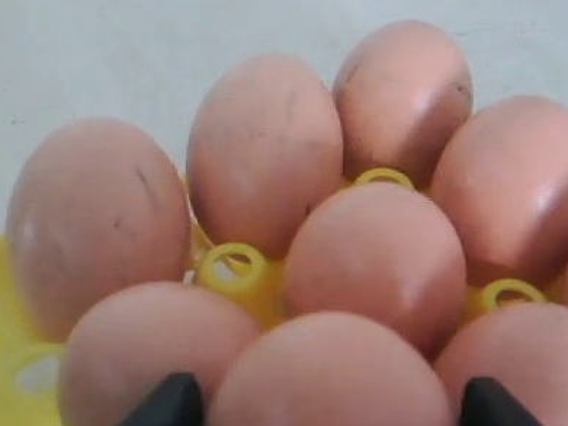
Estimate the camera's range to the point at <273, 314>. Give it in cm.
16.9 centimeters
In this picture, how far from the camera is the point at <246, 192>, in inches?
7.0 inches
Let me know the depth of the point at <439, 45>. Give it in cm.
19.6 centimeters
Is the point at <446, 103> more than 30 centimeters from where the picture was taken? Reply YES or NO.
NO
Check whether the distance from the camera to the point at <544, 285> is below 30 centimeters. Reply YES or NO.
YES
